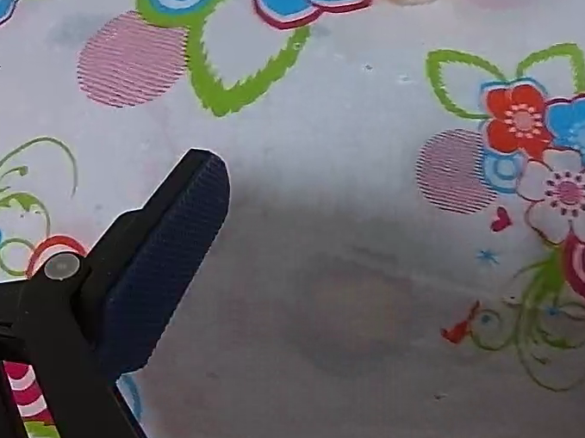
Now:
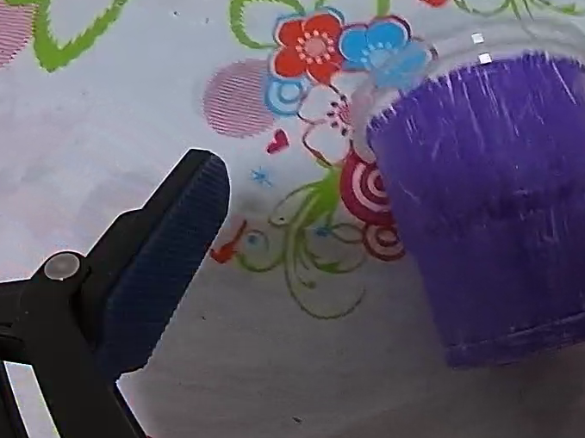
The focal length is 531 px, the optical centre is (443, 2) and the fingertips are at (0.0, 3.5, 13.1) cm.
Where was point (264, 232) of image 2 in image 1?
[498, 312]
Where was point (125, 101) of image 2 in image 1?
[323, 164]
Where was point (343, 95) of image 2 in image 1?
[557, 174]
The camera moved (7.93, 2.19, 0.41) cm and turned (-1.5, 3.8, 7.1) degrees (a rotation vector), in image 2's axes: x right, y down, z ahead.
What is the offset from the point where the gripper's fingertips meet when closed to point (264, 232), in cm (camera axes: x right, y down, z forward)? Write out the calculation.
Match in image 1: (498, 312)
Lens distortion: too large to triangulate
Estimated depth ~ 15.7 cm
Right of the camera ~ -5.9 cm
Down from the camera ~ 7.6 cm
From the fingertips = (right, down, depth) - fingertips = (-5.9, 7.6, 15.7) - (0.0, 3.5, 13.1) = (-5.9, 4.1, 2.6) cm
If I closed now, would that point be between the fingertips? no
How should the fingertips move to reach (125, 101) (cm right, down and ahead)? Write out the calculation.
Match in image 1: (323, 164)
Lens distortion: too large to triangulate
Estimated depth ~ 18.7 cm
Right of the camera ~ -13.1 cm
Down from the camera ~ 4.1 cm
From the fingertips = (right, down, depth) - fingertips = (-13.1, 4.1, 18.7) - (0.0, 3.5, 13.1) = (-13.1, 0.6, 5.6) cm
If I closed now, would that point be between the fingertips? no
